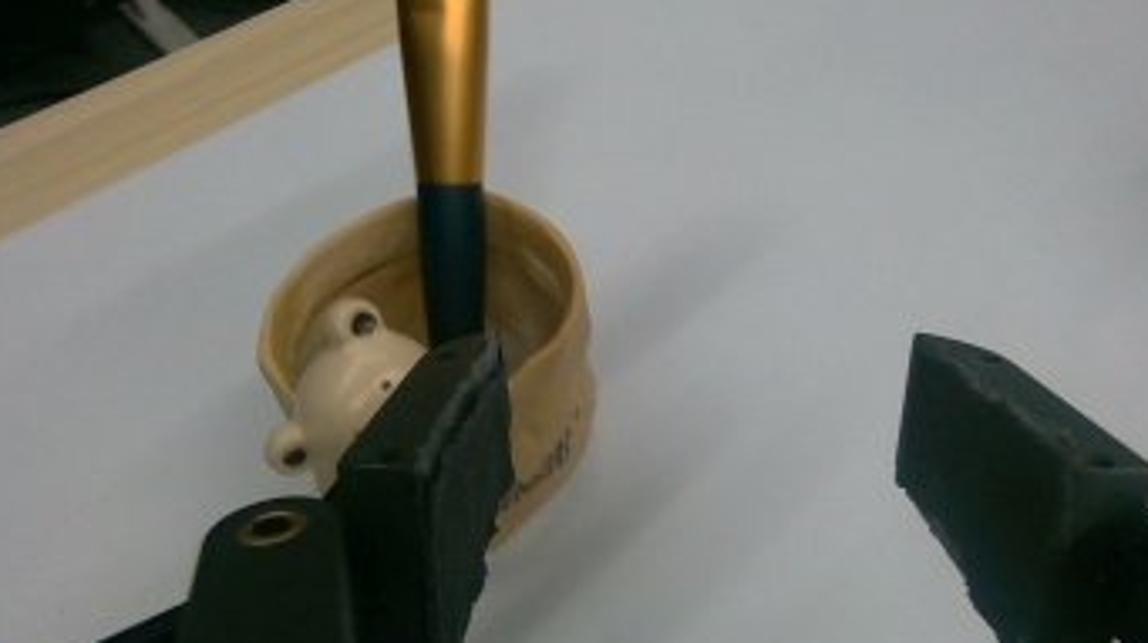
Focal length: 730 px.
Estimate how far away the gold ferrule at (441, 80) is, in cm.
17.1
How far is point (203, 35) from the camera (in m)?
1.398
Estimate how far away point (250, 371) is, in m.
0.252
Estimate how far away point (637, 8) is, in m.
0.380
